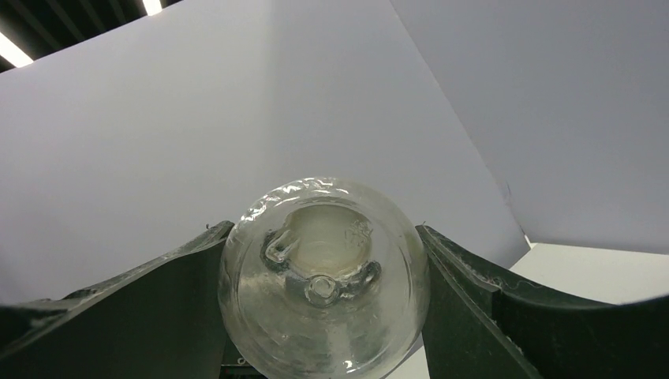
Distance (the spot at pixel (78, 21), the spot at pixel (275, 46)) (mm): 1993
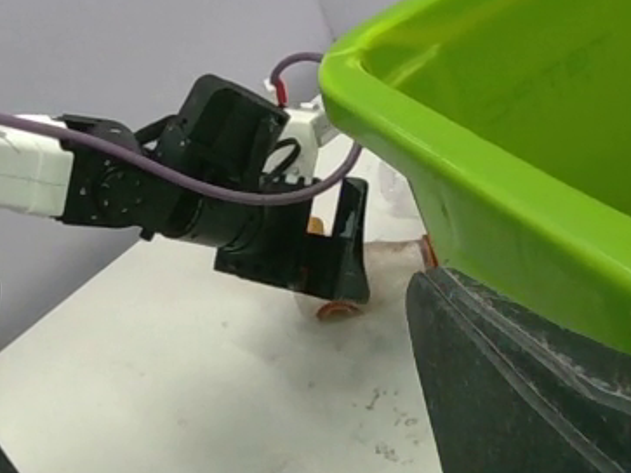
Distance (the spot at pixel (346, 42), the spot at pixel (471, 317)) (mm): 213
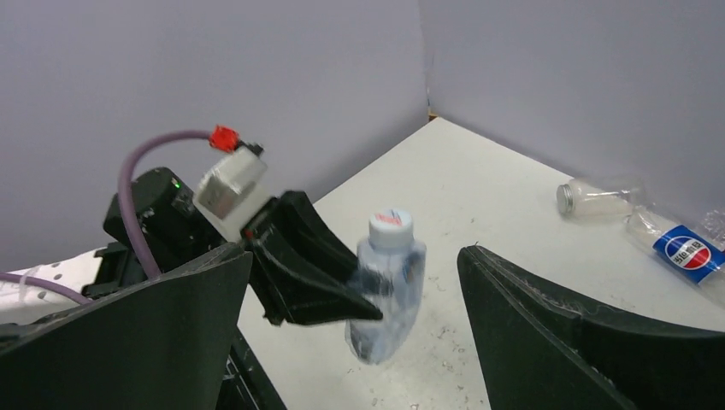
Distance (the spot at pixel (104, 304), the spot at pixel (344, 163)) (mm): 863
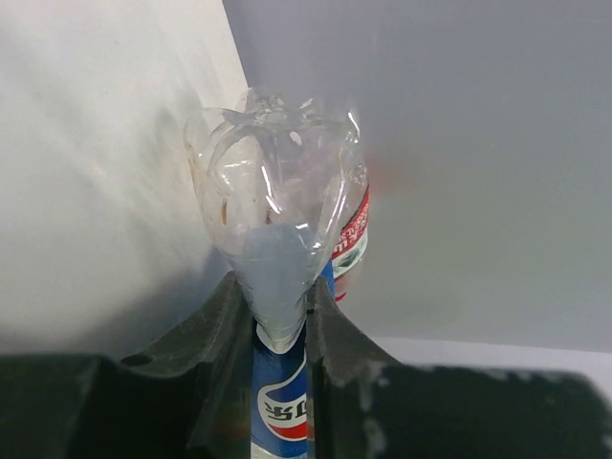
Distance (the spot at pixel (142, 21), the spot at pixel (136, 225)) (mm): 53
